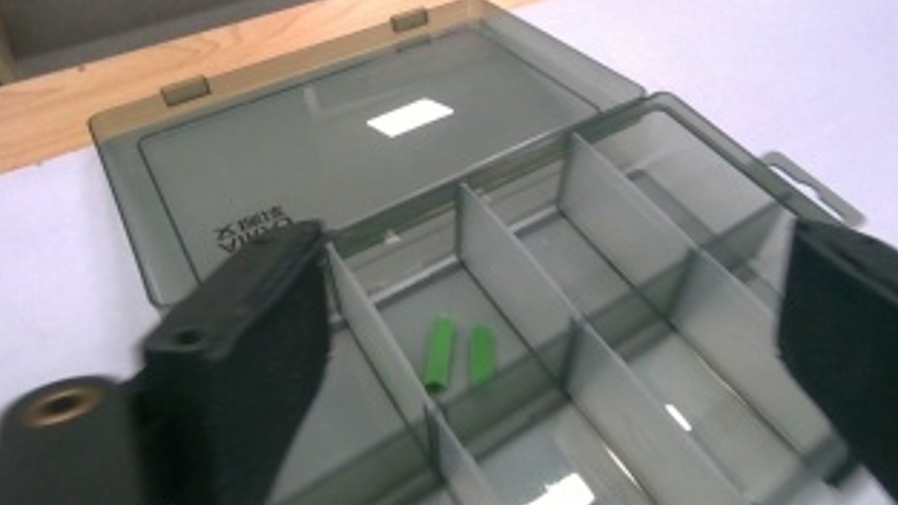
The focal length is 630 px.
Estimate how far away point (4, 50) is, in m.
1.27
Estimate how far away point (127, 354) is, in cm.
20.7
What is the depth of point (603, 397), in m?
0.18
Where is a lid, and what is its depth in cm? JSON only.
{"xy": [334, 127], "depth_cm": 27.6}
